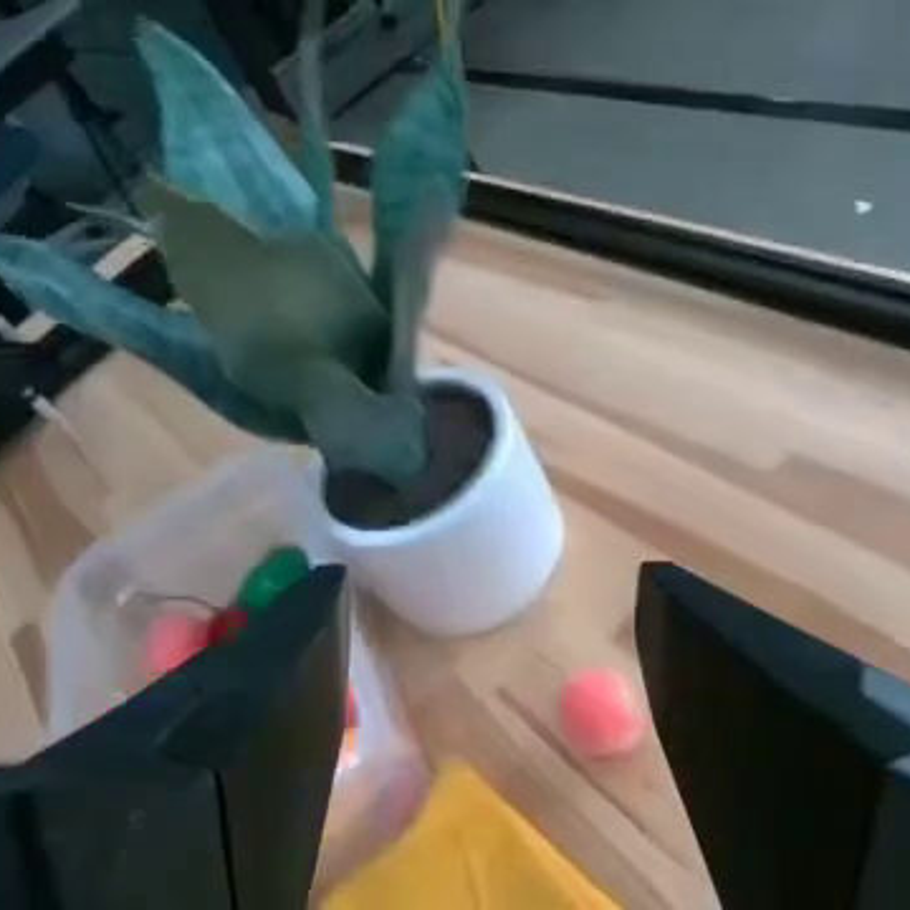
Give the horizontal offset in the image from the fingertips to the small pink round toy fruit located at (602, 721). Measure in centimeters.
5.1cm right
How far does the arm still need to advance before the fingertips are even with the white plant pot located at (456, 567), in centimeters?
about 19.4cm
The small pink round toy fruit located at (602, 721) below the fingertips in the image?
yes
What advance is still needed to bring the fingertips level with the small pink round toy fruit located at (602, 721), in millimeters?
about 144mm
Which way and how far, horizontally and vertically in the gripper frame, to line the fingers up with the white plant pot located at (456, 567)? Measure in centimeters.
0.1cm right / 10.0cm down
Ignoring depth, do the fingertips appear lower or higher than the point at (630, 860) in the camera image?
higher
